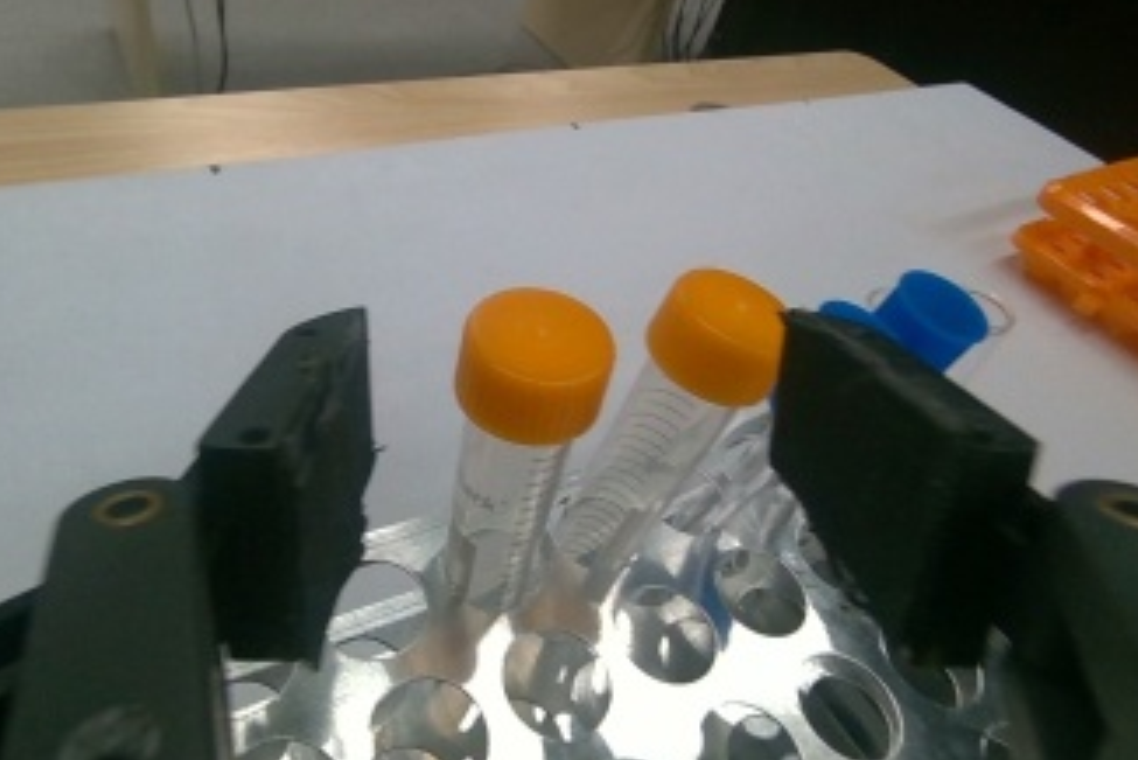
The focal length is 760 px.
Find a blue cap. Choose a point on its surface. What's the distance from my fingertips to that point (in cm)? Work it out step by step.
Where the fingertips would meet: at (561, 404), depth ~ 11.4 cm
Blue cap: at (933, 313), depth ~ 12.7 cm
Ahead = object depth - fingertip depth = 12.7 - 11.4 = 1.3 cm
Right of the fingertips ~ 6.3 cm
Down from the fingertips ~ -1.4 cm
Straight-line distance = sqrt(ahead**2 + right**2 + down**2) = sqrt(1.3**2 + 6.3**2 + (-1.4)**2) = 6.6 cm
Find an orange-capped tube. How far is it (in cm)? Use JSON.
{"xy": [537, 362], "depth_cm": 9.7}
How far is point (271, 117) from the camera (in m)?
0.420
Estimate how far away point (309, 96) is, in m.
0.443
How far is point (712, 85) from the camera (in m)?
0.566
